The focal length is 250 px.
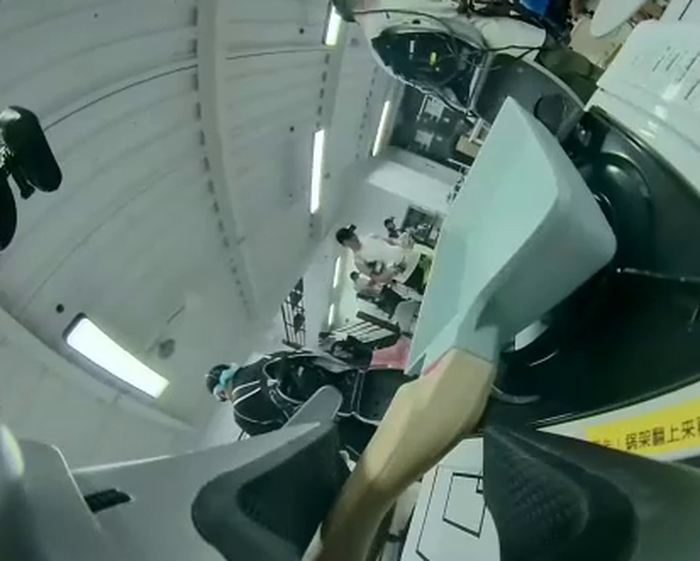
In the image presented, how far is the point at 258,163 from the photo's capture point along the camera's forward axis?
3.134m

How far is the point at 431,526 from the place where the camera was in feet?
0.909

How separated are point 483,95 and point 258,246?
3.702 meters

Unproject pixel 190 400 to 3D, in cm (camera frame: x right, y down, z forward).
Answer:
(-242.3, 171.2, 339.1)

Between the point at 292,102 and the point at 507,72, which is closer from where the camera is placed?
the point at 507,72

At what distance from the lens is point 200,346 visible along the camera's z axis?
11.096 feet

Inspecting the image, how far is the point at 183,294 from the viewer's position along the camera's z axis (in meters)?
2.778

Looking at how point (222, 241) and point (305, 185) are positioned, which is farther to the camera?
point (305, 185)

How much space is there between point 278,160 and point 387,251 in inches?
84.41

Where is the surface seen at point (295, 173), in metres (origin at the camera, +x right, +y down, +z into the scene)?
(-0.913, -1.727, 4.083)

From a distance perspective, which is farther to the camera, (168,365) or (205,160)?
(168,365)

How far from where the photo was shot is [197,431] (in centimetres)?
336.4

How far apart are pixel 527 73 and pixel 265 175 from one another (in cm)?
332.3

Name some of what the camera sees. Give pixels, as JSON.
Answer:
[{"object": "handle", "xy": [399, 444]}]

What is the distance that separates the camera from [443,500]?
0.941 feet

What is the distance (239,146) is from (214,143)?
1.813 ft

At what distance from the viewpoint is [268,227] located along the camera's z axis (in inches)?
158.82

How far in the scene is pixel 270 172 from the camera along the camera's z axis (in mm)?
3451
